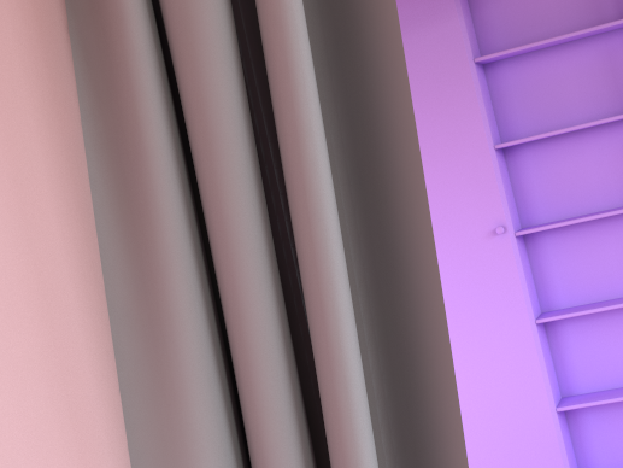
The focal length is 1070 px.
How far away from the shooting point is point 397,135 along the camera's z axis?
1.06 meters

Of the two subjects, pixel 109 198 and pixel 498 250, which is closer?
pixel 109 198

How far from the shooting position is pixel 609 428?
5712mm

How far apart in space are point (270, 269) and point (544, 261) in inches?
192

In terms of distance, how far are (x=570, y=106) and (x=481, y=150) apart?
1.82 ft

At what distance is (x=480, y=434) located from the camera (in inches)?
225

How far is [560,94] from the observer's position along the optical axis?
5623 millimetres

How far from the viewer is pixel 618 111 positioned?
552cm

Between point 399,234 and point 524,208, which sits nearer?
point 399,234

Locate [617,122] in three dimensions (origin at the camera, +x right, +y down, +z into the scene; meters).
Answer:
(1.62, -0.59, 5.53)

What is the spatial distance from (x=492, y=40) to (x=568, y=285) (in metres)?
1.39

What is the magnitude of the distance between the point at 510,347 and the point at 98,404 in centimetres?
472

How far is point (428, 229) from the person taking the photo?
1032mm

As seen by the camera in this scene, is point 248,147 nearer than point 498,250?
Yes

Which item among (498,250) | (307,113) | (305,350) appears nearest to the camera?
(307,113)

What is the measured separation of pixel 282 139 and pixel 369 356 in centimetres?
28

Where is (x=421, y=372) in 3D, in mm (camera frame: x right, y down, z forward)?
(113, 141, 1098)

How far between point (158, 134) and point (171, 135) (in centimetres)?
1

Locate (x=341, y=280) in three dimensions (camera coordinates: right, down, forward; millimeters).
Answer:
(29, 44, 1019)

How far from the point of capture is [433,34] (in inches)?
220

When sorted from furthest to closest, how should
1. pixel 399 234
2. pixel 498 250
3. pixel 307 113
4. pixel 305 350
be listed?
pixel 498 250, pixel 305 350, pixel 399 234, pixel 307 113

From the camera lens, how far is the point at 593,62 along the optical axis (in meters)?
5.54

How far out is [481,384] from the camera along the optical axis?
5679 millimetres
